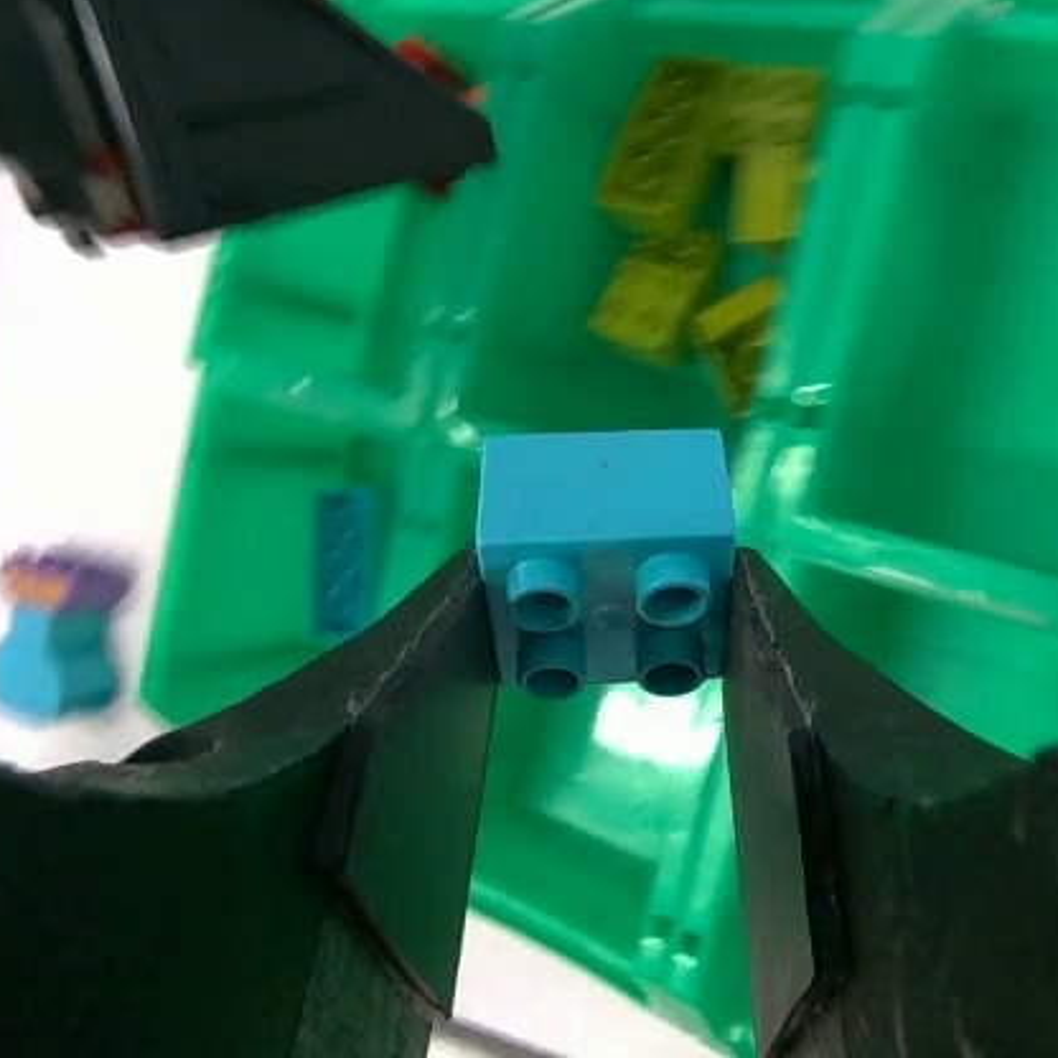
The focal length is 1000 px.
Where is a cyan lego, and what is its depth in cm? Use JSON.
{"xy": [604, 530], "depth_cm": 12.4}
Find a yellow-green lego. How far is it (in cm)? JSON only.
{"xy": [659, 169], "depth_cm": 35.3}
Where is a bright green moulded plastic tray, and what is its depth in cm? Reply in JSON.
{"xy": [1021, 446], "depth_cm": 32.0}
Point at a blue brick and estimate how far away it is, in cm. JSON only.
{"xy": [342, 576], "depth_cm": 42.5}
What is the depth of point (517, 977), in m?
0.399
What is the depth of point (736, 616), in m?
0.115
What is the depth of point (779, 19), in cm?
32.2
